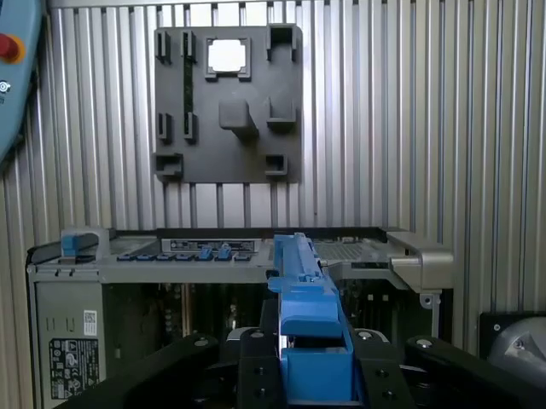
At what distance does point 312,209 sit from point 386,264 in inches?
6.68

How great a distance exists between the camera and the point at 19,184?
0.49 m

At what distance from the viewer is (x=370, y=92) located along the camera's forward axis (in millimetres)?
476

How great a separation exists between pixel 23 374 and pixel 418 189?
665mm

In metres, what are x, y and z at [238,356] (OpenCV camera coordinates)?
(-0.011, 0.048, 0.110)

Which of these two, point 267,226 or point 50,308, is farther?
point 267,226

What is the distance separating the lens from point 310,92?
477 mm

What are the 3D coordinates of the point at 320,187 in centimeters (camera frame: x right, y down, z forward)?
(6.8, -3.1, 48.3)

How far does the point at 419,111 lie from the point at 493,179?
14.5 cm

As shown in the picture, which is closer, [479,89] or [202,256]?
[202,256]

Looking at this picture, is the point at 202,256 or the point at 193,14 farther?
the point at 193,14

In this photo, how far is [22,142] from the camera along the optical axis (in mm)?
486

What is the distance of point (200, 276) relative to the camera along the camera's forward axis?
0.32 metres

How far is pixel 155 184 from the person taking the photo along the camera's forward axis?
1.595 ft

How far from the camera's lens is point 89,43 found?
478mm

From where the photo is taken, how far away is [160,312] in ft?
1.56

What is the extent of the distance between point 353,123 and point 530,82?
0.840ft

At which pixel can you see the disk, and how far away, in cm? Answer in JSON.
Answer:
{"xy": [301, 286], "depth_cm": 12.5}
